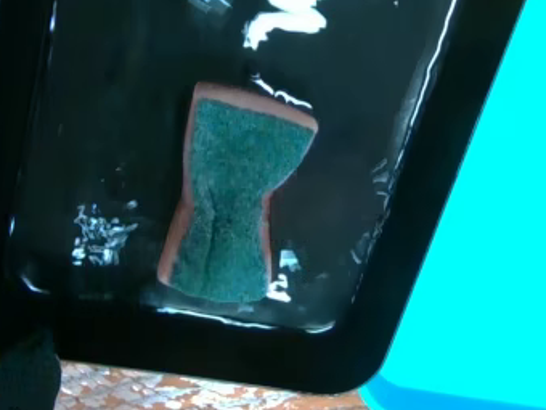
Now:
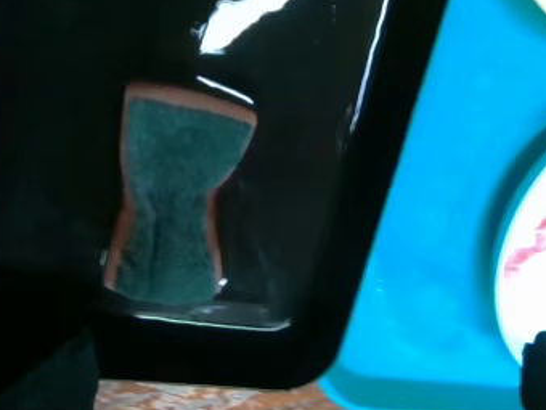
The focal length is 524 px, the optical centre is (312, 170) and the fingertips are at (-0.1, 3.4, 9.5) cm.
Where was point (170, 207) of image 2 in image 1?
[230, 207]
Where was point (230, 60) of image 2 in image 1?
[293, 67]
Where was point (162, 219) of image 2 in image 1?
[221, 218]
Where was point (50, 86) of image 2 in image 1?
[120, 82]
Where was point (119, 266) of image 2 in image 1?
[175, 262]
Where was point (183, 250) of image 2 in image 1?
[239, 250]
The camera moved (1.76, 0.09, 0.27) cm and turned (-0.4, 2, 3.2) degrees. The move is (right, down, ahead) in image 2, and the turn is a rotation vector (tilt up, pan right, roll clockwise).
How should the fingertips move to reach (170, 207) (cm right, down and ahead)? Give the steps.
Same point in image 1: (230, 207)
Lens distortion: small
With the camera's turn undone = (230, 207) rotated by (0.4, -2, -3.2) degrees = (213, 209)
Parallax in x = 213 - 170 = 43 px
Pixels from centre = 213 - 312 = -99 px
Depth = (focal length · move right - pixels from centre · move ahead) / parallax = (524 · 1.76 - (-99) · 0.27) / 43 = (922.24 - (-26.73)) / 43 = 948.97 / 43 = 22.1 cm
Right of the camera = (x - centre x) · depth / focal length = (170 - 312) · 22.1 / 524 = -6.0 cm
Down from the camera = (y - centre y) · depth / focal length = (207 - 170) · 22.1 / 524 = 1.6 cm
Offset = (right, down, depth) - fingertips = (-6.0, 1.6, 22.1) - (-0.1, 3.4, 9.5) = (-5.9, -1.8, 12.6) cm
If I closed now, would that point be between the fingertips? no
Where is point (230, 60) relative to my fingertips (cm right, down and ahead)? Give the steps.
Same point in image 1: (293, 67)
Lens distortion: small
With the camera's turn undone = (293, 67) rotated by (0.4, -2, -3.2) degrees = (269, 65)
Parallax in x = 269 - 230 = 39 px
Pixels from centre = 269 - 312 = -43 px
Depth = (focal length · move right - pixels from centre · move ahead) / parallax = (524 · 1.76 - (-43) · 0.27) / 39 = (922.24 - (-11.61)) / 39 = 933.85 / 39 = 23.9 cm
Right of the camera = (x - centre x) · depth / focal length = (230 - 312) · 23.9 / 524 = -3.7 cm
Down from the camera = (y - centre y) · depth / focal length = (60 - 170) · 23.9 / 524 = -5.0 cm
Offset = (right, down, depth) - fingertips = (-3.7, -5.0, 23.9) - (-0.1, 3.4, 9.5) = (-3.6, -8.4, 14.4) cm
If I closed now, would that point be between the fingertips? no
